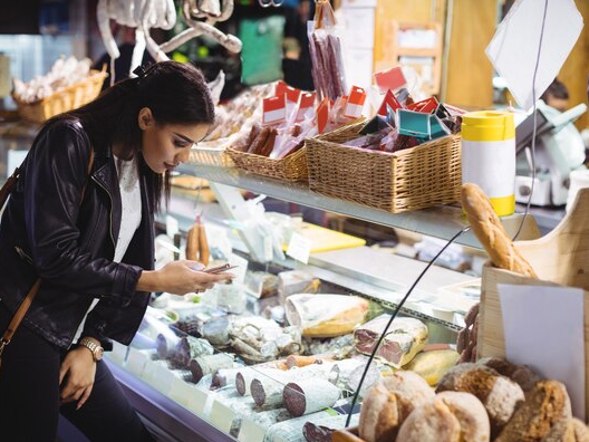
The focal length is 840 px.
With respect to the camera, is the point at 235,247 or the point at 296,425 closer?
the point at 296,425

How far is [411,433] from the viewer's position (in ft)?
4.98

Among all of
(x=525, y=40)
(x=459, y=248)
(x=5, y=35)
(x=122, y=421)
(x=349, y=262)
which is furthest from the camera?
(x=5, y=35)

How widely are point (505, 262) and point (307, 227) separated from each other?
190 cm

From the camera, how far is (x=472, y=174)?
1.98 m

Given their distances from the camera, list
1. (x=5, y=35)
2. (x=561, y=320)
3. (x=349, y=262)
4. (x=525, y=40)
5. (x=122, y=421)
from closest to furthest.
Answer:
(x=561, y=320) < (x=525, y=40) < (x=122, y=421) < (x=349, y=262) < (x=5, y=35)

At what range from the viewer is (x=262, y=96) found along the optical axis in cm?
335

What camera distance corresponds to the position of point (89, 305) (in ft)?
7.97

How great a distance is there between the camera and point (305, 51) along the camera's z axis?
557cm

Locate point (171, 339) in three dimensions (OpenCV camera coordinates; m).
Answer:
(-0.44, 0.42, 3.00)

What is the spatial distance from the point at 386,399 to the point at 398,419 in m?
0.04

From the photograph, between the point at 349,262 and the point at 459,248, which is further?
the point at 459,248

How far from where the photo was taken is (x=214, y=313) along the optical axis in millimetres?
3183

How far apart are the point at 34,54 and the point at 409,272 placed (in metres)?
5.04

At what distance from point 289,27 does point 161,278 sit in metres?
5.63

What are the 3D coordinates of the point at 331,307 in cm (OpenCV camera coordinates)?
(13, 29, 287)

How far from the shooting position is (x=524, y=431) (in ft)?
4.87

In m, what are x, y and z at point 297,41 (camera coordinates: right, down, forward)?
(0.02, -1.51, 7.10)

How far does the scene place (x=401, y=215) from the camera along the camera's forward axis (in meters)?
2.22

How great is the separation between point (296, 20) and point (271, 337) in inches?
205

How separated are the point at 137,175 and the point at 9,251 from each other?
407 millimetres

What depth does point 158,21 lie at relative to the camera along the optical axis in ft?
12.1

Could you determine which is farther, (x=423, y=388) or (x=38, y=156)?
(x=38, y=156)
